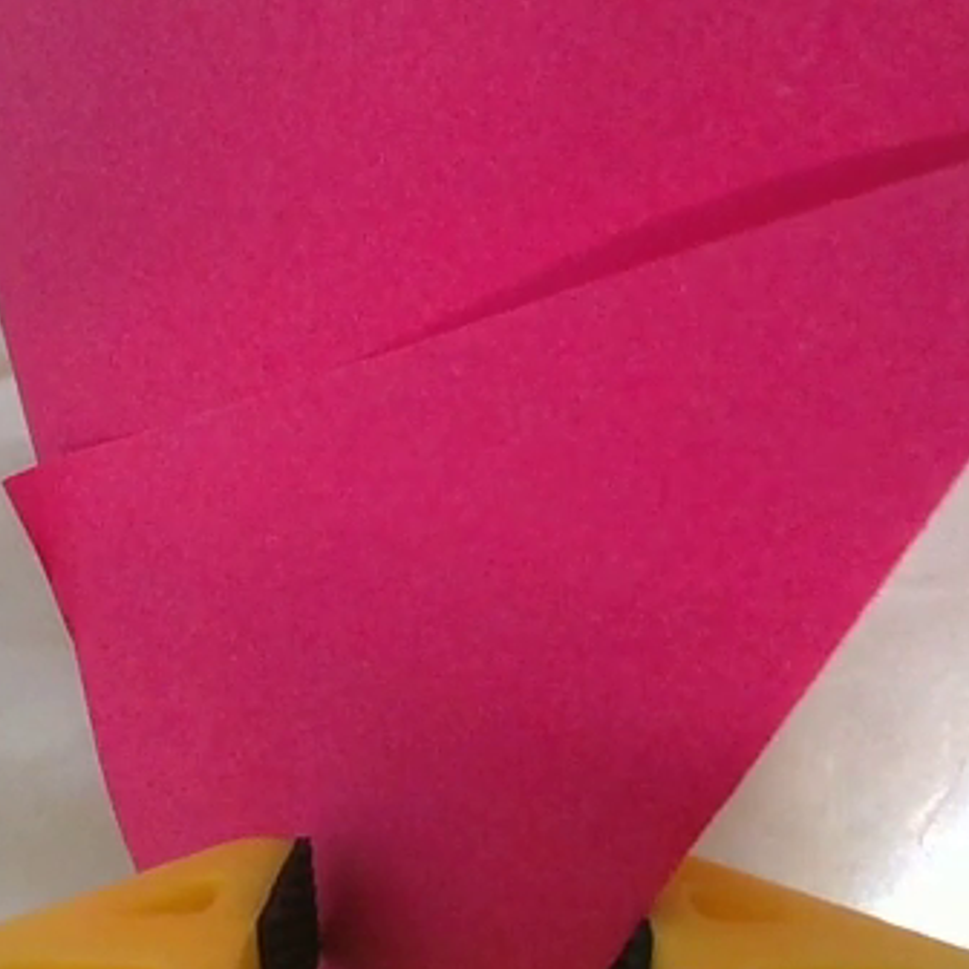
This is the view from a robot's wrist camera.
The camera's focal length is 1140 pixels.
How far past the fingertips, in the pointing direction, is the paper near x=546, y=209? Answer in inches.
1.1 in.
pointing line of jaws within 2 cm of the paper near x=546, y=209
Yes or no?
No.
